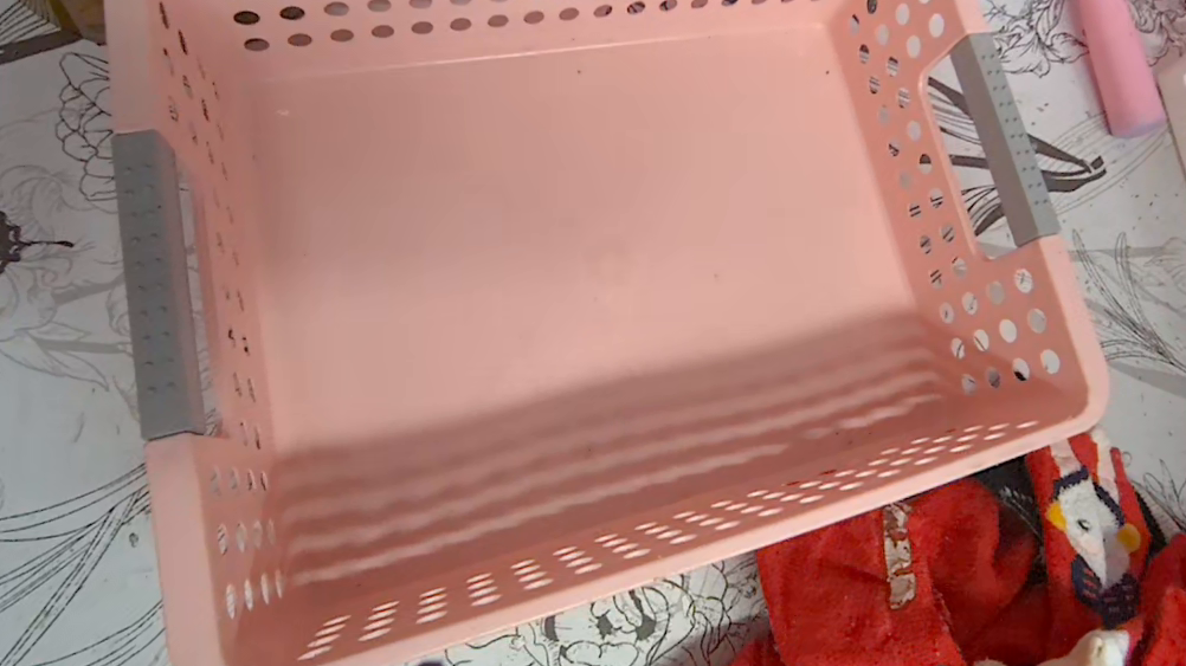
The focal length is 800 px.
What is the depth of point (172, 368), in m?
0.206
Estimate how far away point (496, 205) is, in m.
0.320
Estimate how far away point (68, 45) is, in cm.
29.7
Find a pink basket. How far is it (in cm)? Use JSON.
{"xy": [606, 316], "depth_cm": 32.0}
